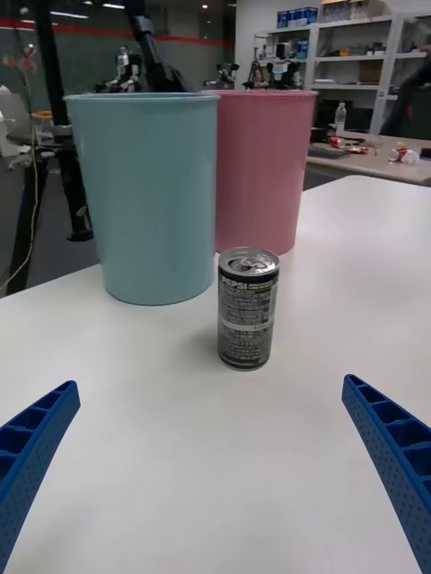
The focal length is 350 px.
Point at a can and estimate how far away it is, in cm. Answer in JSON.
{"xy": [247, 285], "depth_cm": 28.2}
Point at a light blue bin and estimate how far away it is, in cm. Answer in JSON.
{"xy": [150, 180], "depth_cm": 34.6}
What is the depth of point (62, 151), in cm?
71.2
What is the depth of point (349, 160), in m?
1.68
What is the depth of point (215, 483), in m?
0.23
